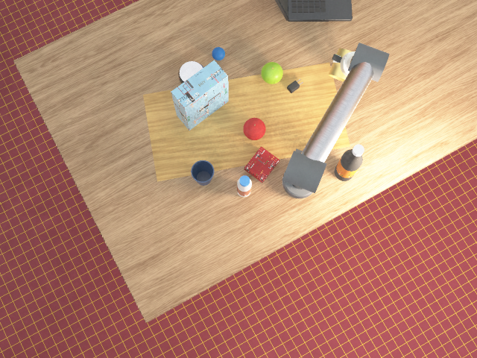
- farther from camera: the cup seen at (203, 172) or pixel (75, 286)?
a) pixel (75, 286)
b) the cup seen at (203, 172)
- a) pixel (75, 286)
- Find the distance between the bottle seen at (349, 163) and the camera.
a) 0.92 m
b) 1.77 m
- b) 1.77 m
- how much farther is pixel (316, 239) compared to the box seen at (201, 95)
a) 0.17 m
b) 1.78 m
c) 0.37 m
d) 0.81 m
- d) 0.81 m
- Give me the direct distance from the cup seen at (203, 172) to the box seen at (201, 95).
a) 0.26 m
b) 0.39 m
- a) 0.26 m
- Compare the depth of pixel (443, 232) and pixel (470, 123). Which is farther?
a) pixel (470, 123)
b) pixel (443, 232)
- b) pixel (443, 232)
